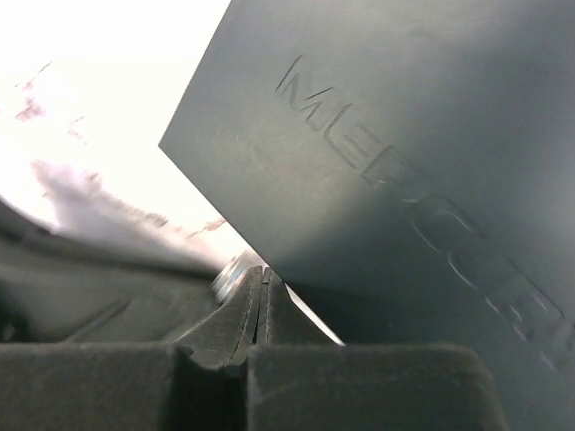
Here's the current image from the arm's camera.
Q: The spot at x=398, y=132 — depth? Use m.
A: 0.099
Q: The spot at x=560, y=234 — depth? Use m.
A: 0.090
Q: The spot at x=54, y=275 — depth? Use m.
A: 0.145
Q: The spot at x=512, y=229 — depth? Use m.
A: 0.094
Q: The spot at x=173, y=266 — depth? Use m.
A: 0.173
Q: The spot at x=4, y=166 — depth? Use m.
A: 0.231
